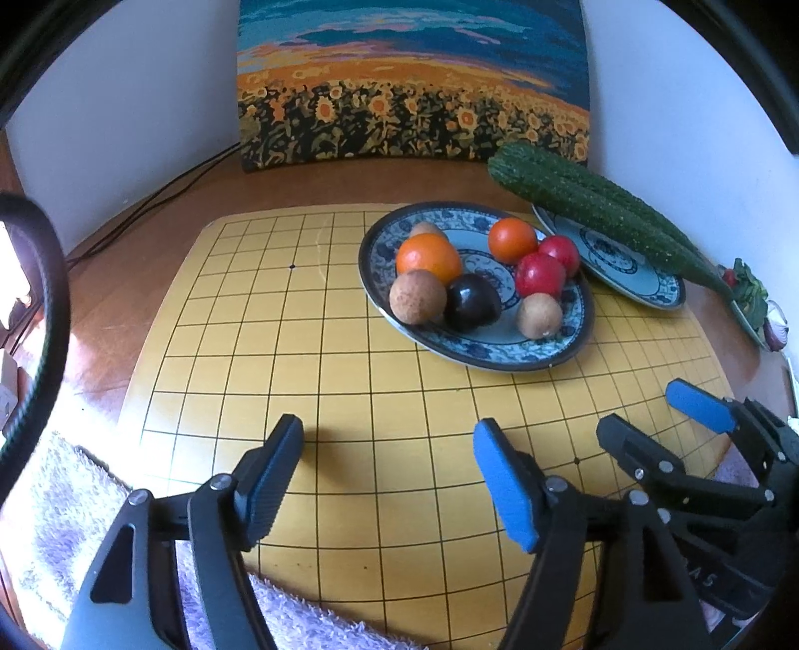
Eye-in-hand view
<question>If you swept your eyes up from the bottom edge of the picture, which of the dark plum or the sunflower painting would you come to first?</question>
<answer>the dark plum</answer>
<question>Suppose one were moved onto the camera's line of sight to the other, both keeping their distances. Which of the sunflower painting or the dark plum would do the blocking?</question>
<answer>the dark plum</answer>
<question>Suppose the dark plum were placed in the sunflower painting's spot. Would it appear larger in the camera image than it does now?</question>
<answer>no</answer>
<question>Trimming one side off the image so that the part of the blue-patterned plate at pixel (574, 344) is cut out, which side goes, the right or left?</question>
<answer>right</answer>
